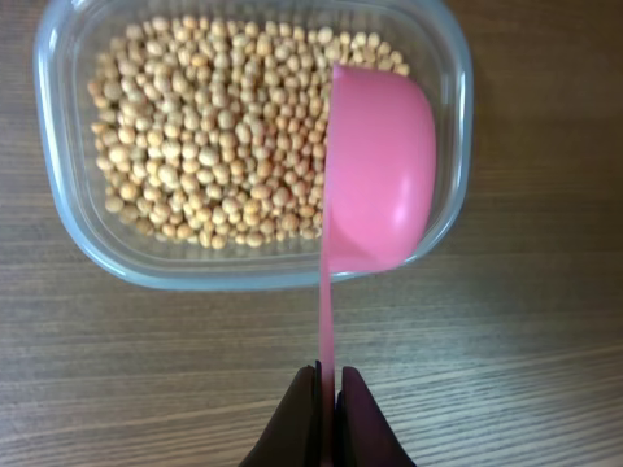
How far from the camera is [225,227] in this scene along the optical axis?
0.587 feet

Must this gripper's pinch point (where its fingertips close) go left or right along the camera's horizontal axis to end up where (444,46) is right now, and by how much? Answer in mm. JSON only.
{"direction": "right", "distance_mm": 50}

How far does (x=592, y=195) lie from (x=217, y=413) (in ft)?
0.95

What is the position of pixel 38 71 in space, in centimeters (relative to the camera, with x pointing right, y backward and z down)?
(-8.8, -13.8, -5.2)

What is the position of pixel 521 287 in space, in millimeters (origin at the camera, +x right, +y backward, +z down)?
(146, -287, 38)

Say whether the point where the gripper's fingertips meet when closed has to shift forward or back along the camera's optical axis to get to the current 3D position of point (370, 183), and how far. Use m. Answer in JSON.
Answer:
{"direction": "forward", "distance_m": 0.017}

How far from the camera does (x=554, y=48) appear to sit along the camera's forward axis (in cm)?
25.5

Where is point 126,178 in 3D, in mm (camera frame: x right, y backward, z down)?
(-71, -164, -21)

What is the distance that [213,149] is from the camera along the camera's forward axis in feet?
0.55

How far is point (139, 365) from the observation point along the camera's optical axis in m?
0.24

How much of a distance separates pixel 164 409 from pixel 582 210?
0.991ft

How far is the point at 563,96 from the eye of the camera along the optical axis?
26.3 cm

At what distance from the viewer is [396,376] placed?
0.916ft

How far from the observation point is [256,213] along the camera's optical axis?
0.18 meters

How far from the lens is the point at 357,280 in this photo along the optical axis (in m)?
0.26

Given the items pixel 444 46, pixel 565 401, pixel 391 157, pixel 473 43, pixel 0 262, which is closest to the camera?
pixel 391 157

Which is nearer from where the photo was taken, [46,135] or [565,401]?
[46,135]

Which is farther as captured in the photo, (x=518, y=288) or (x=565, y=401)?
(x=565, y=401)

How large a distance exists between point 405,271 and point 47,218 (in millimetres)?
200

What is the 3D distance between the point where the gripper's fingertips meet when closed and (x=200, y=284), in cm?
8.4

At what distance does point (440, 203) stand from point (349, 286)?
0.10m

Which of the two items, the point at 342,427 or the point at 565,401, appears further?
the point at 565,401

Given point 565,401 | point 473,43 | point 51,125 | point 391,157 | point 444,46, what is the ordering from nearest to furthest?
point 391,157
point 51,125
point 444,46
point 473,43
point 565,401

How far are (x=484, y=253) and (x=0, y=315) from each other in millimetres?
280

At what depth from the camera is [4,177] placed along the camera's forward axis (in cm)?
20.6

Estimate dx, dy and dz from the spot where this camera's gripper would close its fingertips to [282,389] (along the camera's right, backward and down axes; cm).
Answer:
(-2.2, -16.7, 6.2)

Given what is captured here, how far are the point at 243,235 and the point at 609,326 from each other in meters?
0.30
